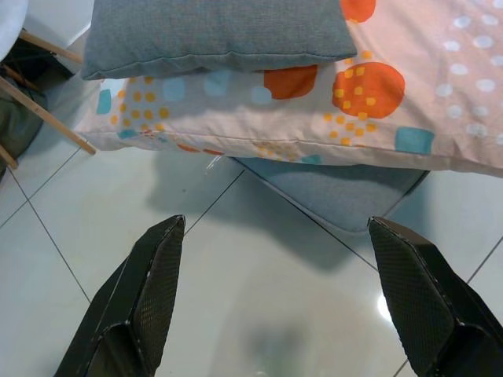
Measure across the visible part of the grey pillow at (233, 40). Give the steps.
Actual size ~ 29.3 cm
Edge pixels: (86, 40), (352, 40)
Size in pixels = 352 - 86 = 266 px
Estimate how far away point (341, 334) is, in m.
0.720
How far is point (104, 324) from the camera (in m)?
0.066
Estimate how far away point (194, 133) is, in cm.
43.7
